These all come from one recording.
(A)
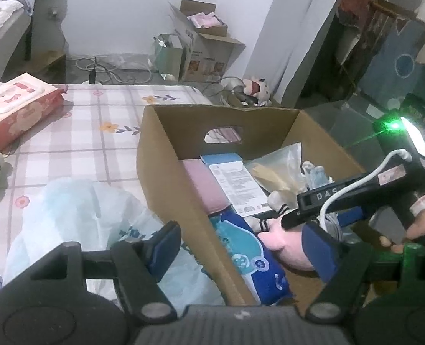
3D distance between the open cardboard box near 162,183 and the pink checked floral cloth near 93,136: 21.4 cm
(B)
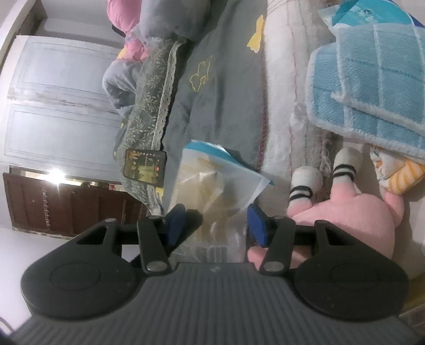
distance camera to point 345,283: 4.3 cm
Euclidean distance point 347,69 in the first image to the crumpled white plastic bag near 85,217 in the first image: 234.3 cm
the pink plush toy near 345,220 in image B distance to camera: 9.5 cm
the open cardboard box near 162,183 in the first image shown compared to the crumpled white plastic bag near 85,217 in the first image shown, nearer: the crumpled white plastic bag
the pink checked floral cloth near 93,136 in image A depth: 45.4 cm
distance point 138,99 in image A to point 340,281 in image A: 57.9 cm
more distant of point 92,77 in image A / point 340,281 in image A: point 92,77 in image A
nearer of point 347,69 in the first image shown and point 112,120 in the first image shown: point 112,120 in the first image shown
